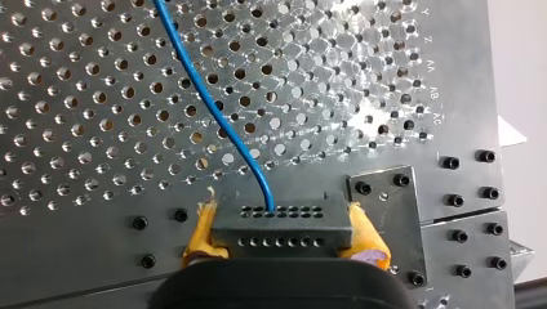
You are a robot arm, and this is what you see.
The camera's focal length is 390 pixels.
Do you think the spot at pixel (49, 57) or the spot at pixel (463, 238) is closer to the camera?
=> the spot at pixel (49, 57)
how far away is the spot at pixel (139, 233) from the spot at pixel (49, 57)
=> 0.139 m
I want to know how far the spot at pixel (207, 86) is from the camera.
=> 0.282 m
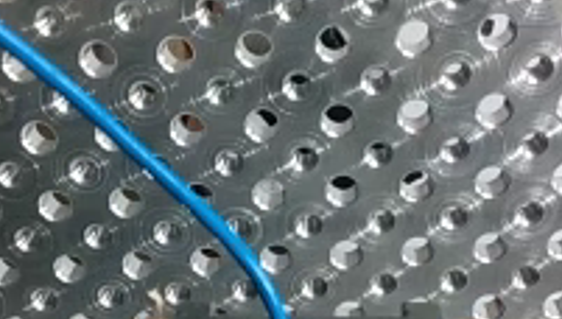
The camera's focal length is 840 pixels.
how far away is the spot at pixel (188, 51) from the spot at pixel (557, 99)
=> 0.095 m
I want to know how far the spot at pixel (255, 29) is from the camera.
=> 0.214 m
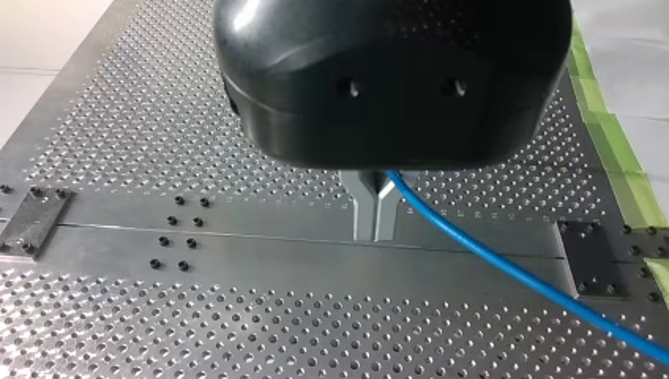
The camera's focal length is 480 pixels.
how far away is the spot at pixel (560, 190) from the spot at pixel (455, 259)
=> 0.183 m
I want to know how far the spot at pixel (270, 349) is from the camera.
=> 0.458 m
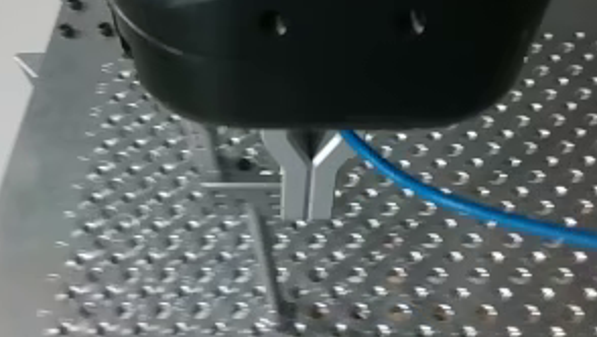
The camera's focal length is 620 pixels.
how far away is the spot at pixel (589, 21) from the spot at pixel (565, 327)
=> 0.218 m
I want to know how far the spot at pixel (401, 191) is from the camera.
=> 0.348 m
